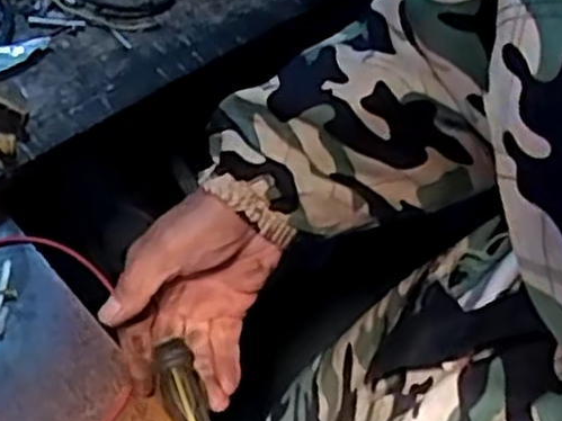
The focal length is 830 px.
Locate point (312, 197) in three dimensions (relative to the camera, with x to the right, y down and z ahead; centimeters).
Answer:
(1.7, -0.8, 48.3)

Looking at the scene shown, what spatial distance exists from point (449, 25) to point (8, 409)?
0.340 m

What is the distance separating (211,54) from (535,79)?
1.406 ft

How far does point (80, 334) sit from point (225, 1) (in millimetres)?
347

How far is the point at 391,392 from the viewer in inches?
19.91

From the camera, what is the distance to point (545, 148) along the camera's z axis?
29.0cm

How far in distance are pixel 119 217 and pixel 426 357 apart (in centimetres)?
89.6

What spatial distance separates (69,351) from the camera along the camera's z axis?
20.93 inches

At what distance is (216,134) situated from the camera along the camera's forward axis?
500 millimetres

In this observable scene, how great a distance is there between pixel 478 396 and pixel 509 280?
65 mm

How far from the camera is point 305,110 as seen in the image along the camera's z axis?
0.481m

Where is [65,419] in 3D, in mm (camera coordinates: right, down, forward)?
(-135, 130, 505)

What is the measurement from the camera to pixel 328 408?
0.619m

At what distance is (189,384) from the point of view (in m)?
0.500

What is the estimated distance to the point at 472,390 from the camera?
43.6cm

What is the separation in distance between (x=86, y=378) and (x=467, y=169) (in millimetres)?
274

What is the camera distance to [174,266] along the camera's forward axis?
0.483 m

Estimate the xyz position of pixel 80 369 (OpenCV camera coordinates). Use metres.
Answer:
(-0.131, 0.104, 0.527)
